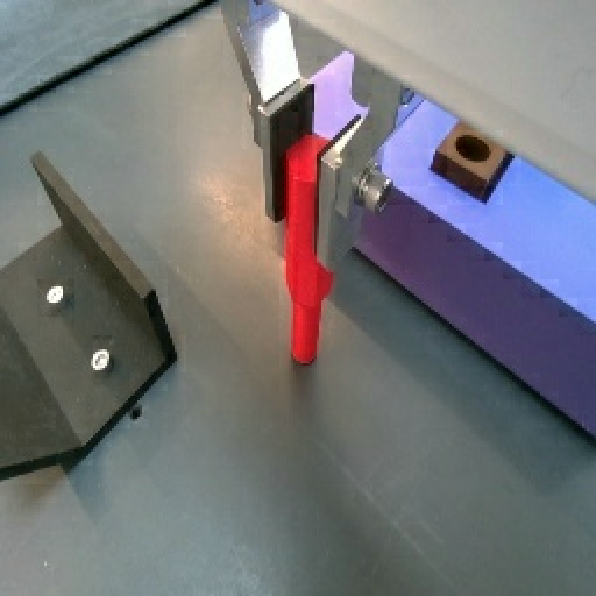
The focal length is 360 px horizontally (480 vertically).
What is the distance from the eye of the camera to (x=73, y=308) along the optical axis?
21.6cm

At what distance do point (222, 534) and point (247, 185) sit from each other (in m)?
0.18

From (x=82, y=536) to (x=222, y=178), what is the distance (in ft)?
0.64

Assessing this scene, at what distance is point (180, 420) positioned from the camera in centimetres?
19.1

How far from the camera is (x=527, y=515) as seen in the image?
17.0 centimetres

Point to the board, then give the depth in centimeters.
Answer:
(478, 271), 18.5 centimeters

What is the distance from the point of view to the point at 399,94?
0.10 metres

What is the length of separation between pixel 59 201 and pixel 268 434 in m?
0.16

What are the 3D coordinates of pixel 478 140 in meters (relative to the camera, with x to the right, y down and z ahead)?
(0.105, -0.066, 0.202)

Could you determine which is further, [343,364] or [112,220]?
[112,220]

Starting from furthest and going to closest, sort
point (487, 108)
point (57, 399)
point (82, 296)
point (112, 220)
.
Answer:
point (112, 220), point (82, 296), point (57, 399), point (487, 108)

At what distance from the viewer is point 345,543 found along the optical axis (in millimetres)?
164

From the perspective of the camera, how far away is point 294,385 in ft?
0.66

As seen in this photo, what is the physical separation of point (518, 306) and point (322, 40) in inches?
11.95

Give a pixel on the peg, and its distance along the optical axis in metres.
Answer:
[303,257], 0.161 metres

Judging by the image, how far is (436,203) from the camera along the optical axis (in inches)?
7.47

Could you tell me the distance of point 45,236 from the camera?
0.24 m

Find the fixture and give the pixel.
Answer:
(71, 327)

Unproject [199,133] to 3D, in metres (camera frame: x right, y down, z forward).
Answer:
(-0.078, -0.104, 0.306)

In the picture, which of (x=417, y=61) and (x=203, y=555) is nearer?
(x=417, y=61)
